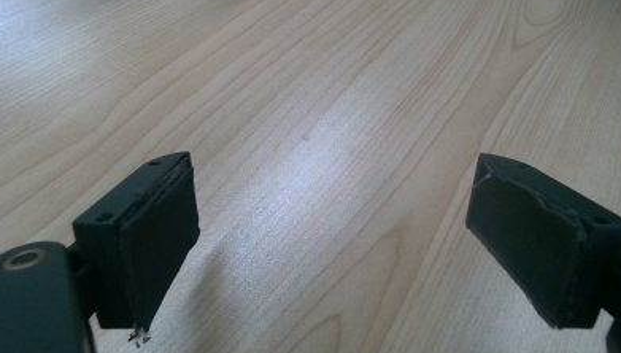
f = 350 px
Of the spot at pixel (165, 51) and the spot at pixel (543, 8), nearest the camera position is the spot at pixel (165, 51).
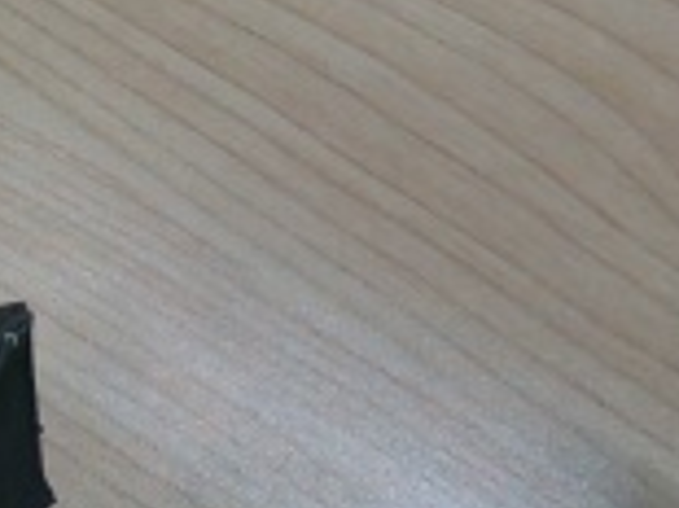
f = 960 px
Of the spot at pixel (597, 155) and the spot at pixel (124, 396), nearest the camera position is the spot at pixel (124, 396).
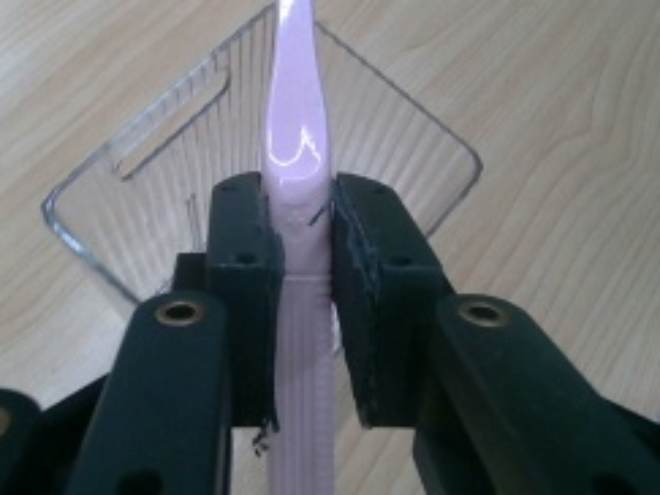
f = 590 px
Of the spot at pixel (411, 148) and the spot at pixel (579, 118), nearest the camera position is the spot at pixel (411, 148).
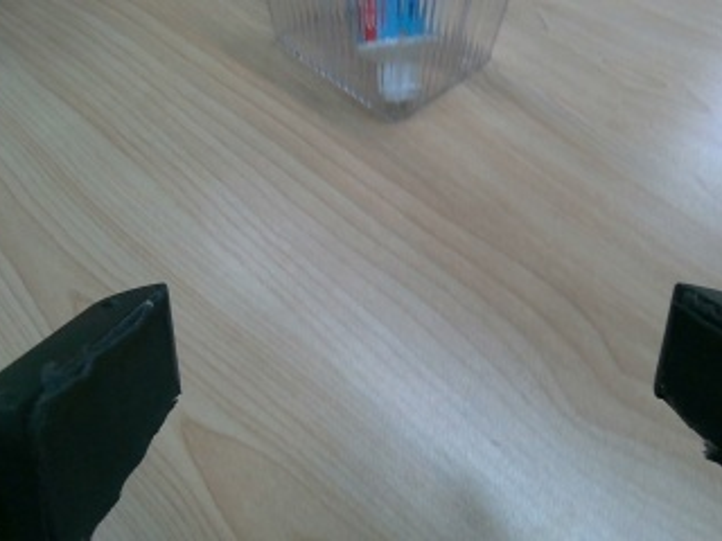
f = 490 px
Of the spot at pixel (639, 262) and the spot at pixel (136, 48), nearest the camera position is the spot at pixel (639, 262).
